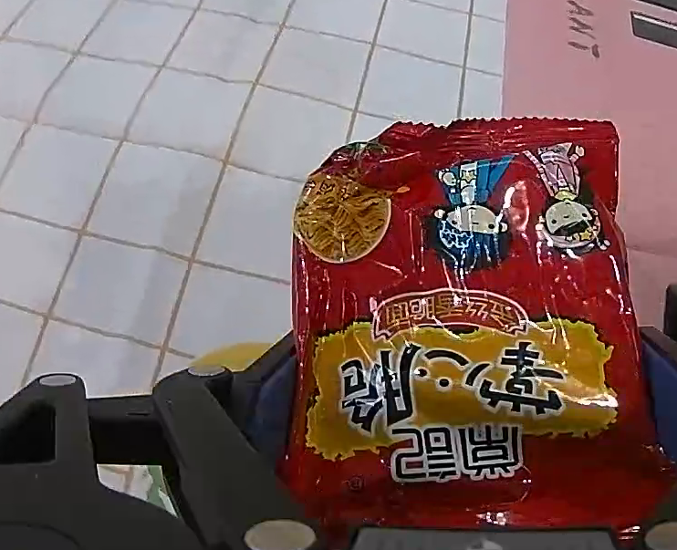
**Question:** I'd like the distance from the camera to pixel (29, 126). A rough figure will do. Write numbers in words.
**Answer:** twenty-eight centimetres

**Question:** Is it pixel (606, 335) or pixel (594, 42) that's closer to the camera?
**Answer:** pixel (606, 335)

**Question:** Of the two, pixel (354, 122) and pixel (446, 282), which is closest to the camera?
**Answer:** pixel (446, 282)

**Question:** What depth does the camera see pixel (296, 78) at? A rough figure will do. Write numbers in words.
**Answer:** thirty-one centimetres

**Question:** Looking at this photo, what's the depth of pixel (203, 164)? A rough figure will do. Write numbers in words.
**Answer:** twenty-eight centimetres

**Question:** what's the real distance pixel (203, 164) to pixel (296, 78)
A rough figure will do. Write numbers in words.
**Answer:** seven centimetres

